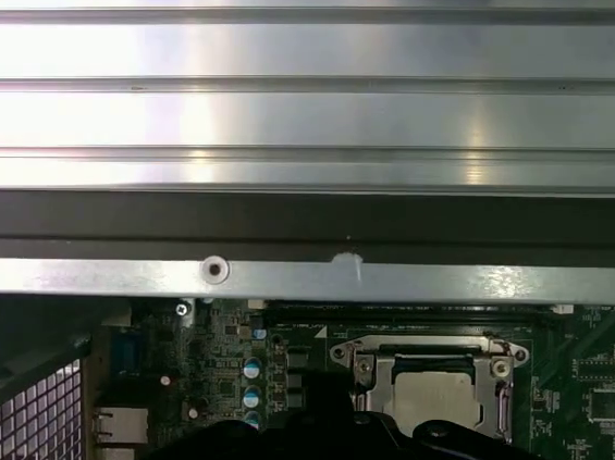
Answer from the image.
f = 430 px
farthest of the spot at [502, 46] and the case wall at pixel [302, 278]	The spot at [502, 46].
the cpu at pixel [438, 395] camera depth	22.1 centimetres.
camera-nearest of the spot at [582, 295] and the spot at [578, 386]	The spot at [582, 295].
the spot at [327, 349] depth estimate	22.9 centimetres.
the cpu at pixel [438, 395] to the case wall at pixel [302, 278] dist	17.7 centimetres.
the spot at [542, 386] distance to camera	22.9 centimetres.
Euclidean distance the spot at [578, 386] to the spot at [430, 200]	21.5 centimetres.
